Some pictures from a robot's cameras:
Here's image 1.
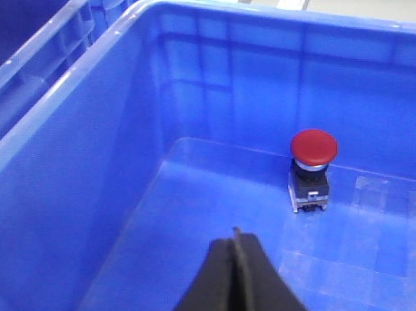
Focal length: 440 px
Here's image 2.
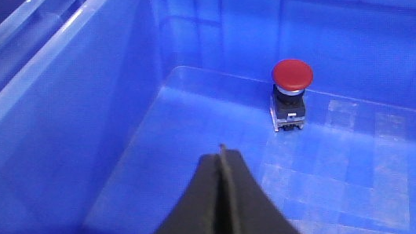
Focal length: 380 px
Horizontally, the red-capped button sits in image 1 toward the right.
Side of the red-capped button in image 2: right.
